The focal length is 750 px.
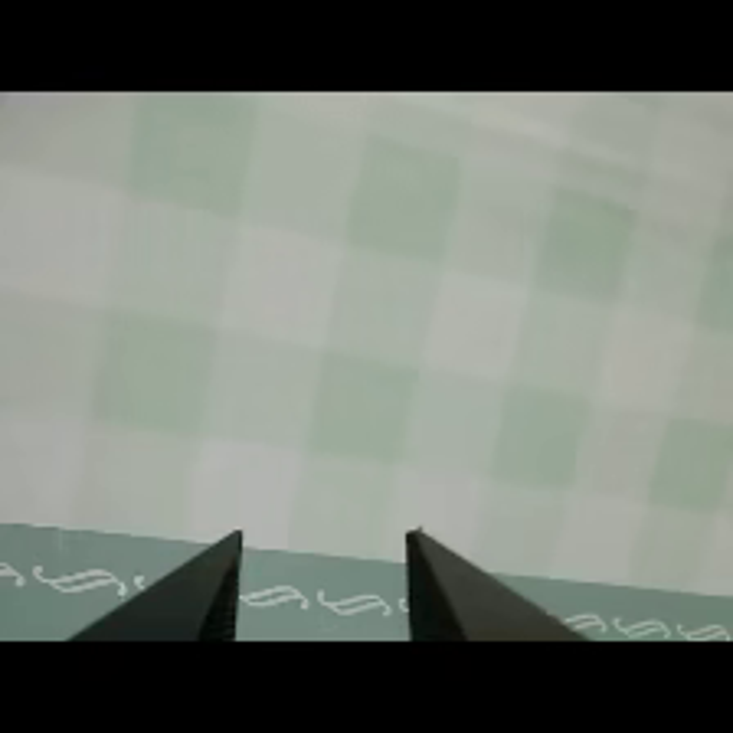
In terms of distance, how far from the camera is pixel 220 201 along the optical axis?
10.43 inches

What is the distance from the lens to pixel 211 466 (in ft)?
0.933

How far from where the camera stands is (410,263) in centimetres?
28.8

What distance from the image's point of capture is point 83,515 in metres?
0.275

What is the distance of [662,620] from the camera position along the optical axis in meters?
0.362

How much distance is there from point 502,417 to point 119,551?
6.41 inches

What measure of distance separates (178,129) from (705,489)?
0.281 metres

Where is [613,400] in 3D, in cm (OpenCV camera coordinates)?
(12.9, -0.3, 32.7)

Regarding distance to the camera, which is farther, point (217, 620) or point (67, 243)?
point (67, 243)

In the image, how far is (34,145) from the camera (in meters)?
0.246

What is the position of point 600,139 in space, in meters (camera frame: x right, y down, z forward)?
(0.112, -0.106, 0.298)

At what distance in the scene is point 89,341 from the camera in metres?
0.264

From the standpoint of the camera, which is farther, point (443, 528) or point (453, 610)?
point (443, 528)

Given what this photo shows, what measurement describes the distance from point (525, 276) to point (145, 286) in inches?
5.88

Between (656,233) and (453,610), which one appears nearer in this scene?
(453,610)

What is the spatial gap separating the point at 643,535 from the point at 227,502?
0.195m

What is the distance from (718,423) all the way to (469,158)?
17.3 cm

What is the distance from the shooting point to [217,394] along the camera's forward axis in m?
0.279

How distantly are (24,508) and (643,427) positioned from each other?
26.0 centimetres

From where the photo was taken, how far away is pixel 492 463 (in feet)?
1.040

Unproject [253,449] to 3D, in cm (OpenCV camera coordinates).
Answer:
(-2.5, 1.6, 28.7)
